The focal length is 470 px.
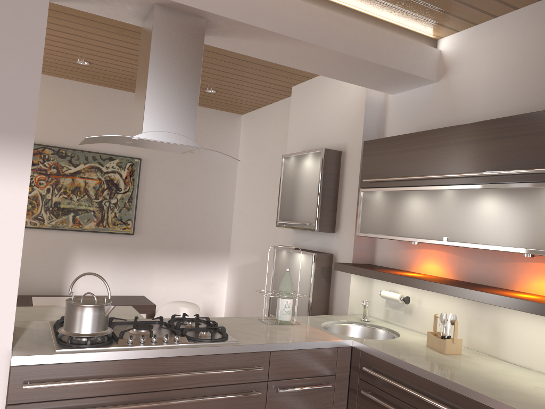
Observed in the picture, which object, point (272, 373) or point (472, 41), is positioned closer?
point (272, 373)

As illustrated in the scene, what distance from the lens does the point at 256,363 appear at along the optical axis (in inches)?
87.9

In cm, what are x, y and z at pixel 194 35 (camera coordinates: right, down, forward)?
(-37, -80, 223)

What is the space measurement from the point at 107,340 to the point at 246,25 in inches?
62.5

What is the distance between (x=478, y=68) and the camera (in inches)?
104

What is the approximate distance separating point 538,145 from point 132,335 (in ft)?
6.18

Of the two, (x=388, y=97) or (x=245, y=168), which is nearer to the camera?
(x=388, y=97)

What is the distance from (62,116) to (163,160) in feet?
3.50

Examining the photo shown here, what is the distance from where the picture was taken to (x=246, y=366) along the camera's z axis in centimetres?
221

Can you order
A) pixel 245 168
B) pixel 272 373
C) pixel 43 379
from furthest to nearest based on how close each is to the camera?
pixel 245 168, pixel 272 373, pixel 43 379

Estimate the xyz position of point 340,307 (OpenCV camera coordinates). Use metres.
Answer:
(0.47, 0.72, 3.28)

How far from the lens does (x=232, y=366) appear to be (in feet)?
7.13

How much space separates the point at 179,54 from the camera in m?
2.20

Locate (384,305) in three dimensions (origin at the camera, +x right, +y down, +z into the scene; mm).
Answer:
(737, 670, 3118)

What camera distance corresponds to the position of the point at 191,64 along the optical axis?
2.23 meters

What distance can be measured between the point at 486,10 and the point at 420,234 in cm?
123

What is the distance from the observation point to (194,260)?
5.23 metres

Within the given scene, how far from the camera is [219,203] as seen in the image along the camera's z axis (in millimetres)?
5364

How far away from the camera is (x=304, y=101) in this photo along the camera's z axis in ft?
13.0

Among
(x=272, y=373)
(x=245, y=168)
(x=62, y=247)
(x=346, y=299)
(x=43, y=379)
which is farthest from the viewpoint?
(x=245, y=168)

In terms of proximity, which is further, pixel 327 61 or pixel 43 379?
pixel 327 61

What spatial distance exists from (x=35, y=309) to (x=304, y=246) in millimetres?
1982

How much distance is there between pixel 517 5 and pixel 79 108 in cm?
388
